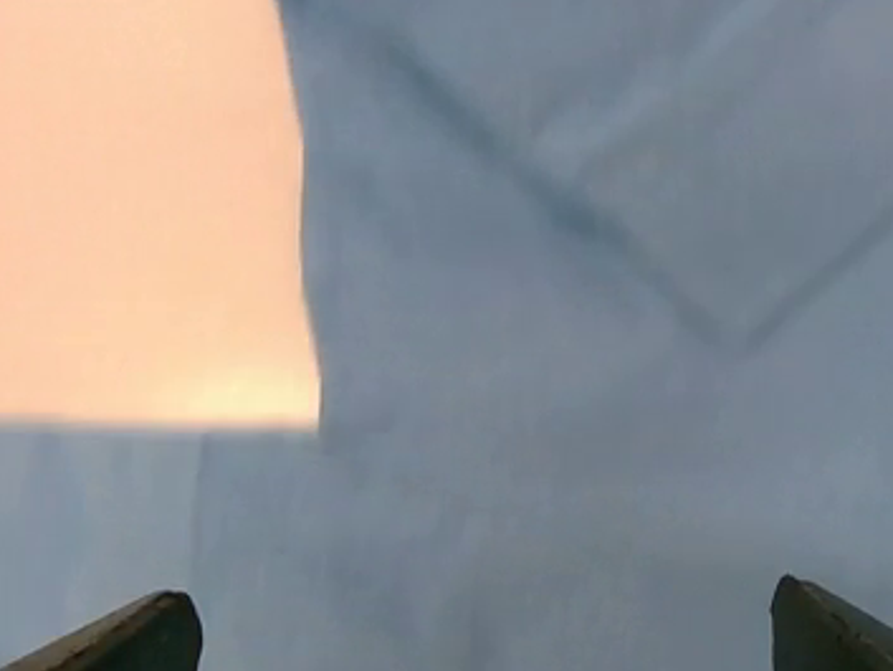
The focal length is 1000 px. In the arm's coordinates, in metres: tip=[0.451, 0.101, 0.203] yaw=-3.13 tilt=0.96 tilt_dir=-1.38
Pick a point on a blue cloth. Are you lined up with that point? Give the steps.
Blue cloth: at (631, 117)
Where the gripper would land if lowered straight down: (628, 575)
Offset right in the picture ~ 0.004 m
Offset up in the picture ~ 0.141 m
Picture right, in the arm's axes = (cos(yaw), sin(yaw)) = (cos(-3.13), sin(-3.13)) = (-1.000, -0.012)
Picture up, in the arm's axes = (-sin(yaw), cos(yaw)) = (0.012, -1.000)
Move = offset right * picture right + offset up * picture up = 0.004 * (-1.000, -0.012) + 0.141 * (0.012, -1.000) = (-0.002, -0.141) m
Target = tip + move = (0.451, 0.101) + (-0.002, -0.141) = (0.449, -0.040) m
Length of the move = sqrt((-0.002)**2 + (-0.141)**2) = 0.141 m
Lined up (within 0.02 m)? 0.141 >= 0.02, so no
